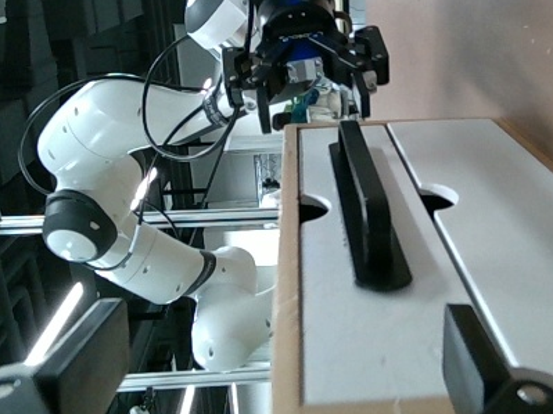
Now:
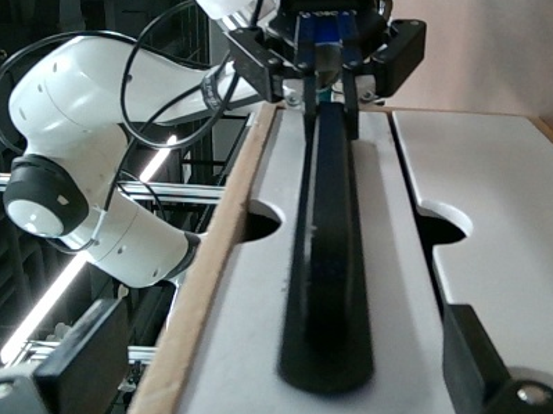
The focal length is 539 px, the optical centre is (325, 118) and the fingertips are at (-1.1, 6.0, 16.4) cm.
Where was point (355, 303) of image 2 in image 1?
[395, 243]
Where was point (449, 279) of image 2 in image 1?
[447, 228]
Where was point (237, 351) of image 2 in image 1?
[327, 278]
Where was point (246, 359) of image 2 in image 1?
[333, 281]
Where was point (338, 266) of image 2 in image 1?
[384, 221]
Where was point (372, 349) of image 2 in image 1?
[408, 266]
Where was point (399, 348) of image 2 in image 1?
[424, 264]
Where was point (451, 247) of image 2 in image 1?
[445, 210]
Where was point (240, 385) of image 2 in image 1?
[335, 293]
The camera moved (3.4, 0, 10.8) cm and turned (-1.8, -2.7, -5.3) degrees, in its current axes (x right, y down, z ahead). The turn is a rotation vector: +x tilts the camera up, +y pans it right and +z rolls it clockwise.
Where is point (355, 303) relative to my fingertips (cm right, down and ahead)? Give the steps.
Same point in image 1: (395, 243)
Lens distortion: small
Corrected for the turn = (395, 243) rotated by (1.8, 2.7, 5.3) degrees = (409, 233)
Shift in y = 233 - 303 = -70 px
Pixels from centre = 233 - 118 = 115 px
Depth = (focal length * move down - pixels from centre * move ahead) / shift = (539 * 0 - 115 * 10.8) / (-70) = (0 - 1242) / (-70) = -1242 / (-70) = 17.7 cm
Right of the camera = (x - centre x) * depth / focal length = (355 - 325) * 17.7 / 539 = 1.0 cm
Down from the camera = (y - centre y) * depth / focal length = (303 - 118) * 17.7 / 539 = 6.1 cm
From the fingertips = (right, down, depth) - fingertips = (1.0, 6.1, 17.7) - (-1.1, 6.0, 16.4) = (2.1, 0.1, 1.3) cm
Would the fingertips close on that exact spot? maybe
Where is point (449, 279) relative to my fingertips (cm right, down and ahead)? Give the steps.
Same point in image 1: (447, 228)
Lens distortion: small
Corrected for the turn = (447, 228) rotated by (1.8, 2.7, 5.3) degrees = (463, 224)
Shift in y = 224 - 279 = -55 px
Pixels from centre = 224 - 118 = 106 px
Depth = (focal length * move down - pixels from centre * move ahead) / shift = (539 * 0 - 106 * 10.8) / (-55) = (0 - 1144.8) / (-55) = -1144.8 / (-55) = 20.8 cm
Right of the camera = (x - centre x) * depth / focal length = (449 - 325) * 20.8 / 539 = 4.8 cm
Down from the camera = (y - centre y) * depth / focal length = (279 - 118) * 20.8 / 539 = 6.2 cm
From the fingertips = (right, down, depth) - fingertips = (4.8, 6.2, 20.8) - (-1.1, 6.0, 16.4) = (5.9, 0.2, 4.4) cm
Would the fingertips close on that exact spot? no
